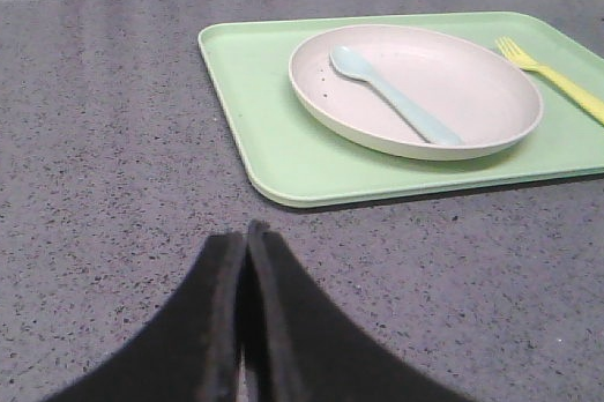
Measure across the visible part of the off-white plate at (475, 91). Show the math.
Physical size ≈ 19.2 cm
Edges: (289, 73), (542, 112)
Size in the image = √((542 - 289)² + (112 - 73)²) = 256 px
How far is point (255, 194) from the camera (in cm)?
37.6
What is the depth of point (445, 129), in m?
0.425
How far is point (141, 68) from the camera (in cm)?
50.5
